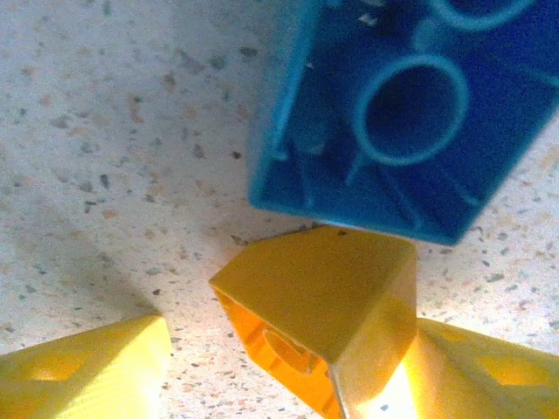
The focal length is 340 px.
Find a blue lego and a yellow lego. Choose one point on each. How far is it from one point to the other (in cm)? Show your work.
Blue lego: at (403, 106), depth: about 4.7 cm
Yellow lego: at (317, 301), depth: about 6.5 cm
Gap across the image: about 3.3 cm
Depth gap = 6.5 - 4.7 = 1.8 cm
Straight-line distance = sqrt(gap across the image^2 + depth gap^2) = sqrt(3.3^2 + 1.8^2) = 3.8 cm
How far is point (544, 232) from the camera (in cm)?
8.4
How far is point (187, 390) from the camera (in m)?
0.11
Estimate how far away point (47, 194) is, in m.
0.07
